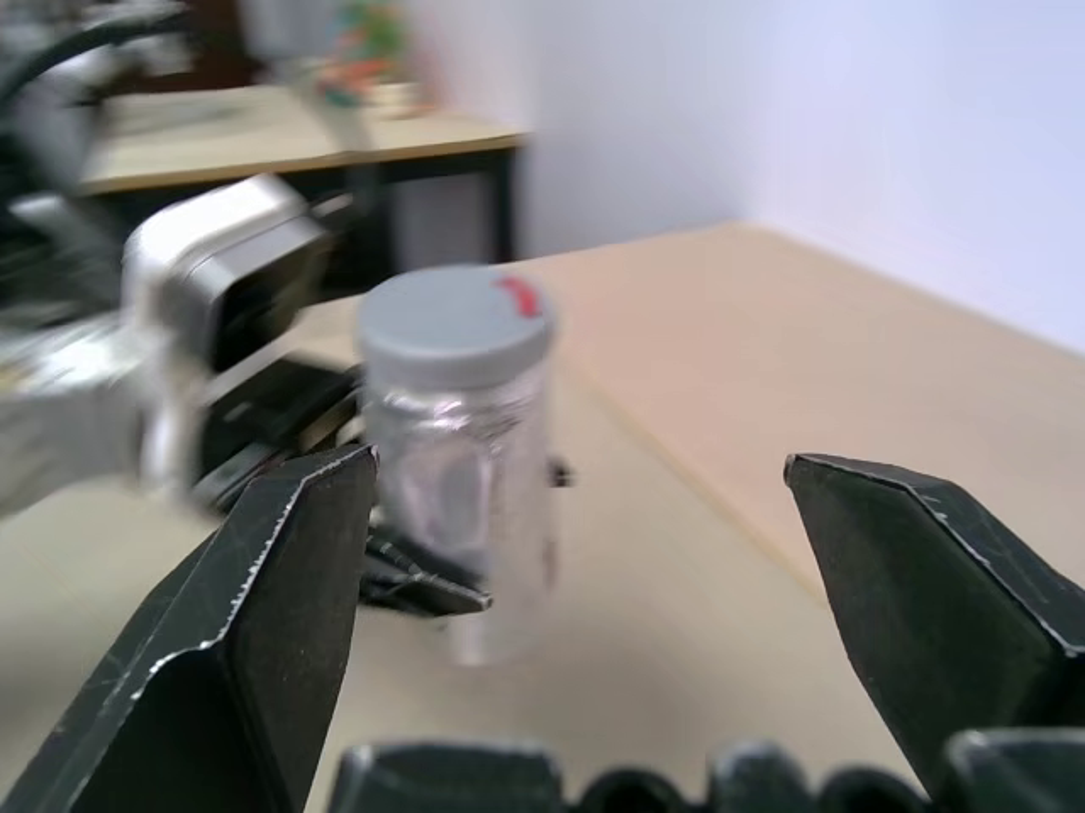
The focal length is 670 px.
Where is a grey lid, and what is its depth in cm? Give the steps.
Position in the image: (477, 346)
Endpoints: (358, 331), (554, 323)
Apparent size = √((554 − 358)² + (331 − 323)²) = 196 px
Physical size ≈ 5.4 cm
Depth = focal length × physical size ÷ apparent size = 670 × 5.4 ÷ 196 = 18.5 cm
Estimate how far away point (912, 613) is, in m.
0.073
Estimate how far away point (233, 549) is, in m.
0.065
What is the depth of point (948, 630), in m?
0.068
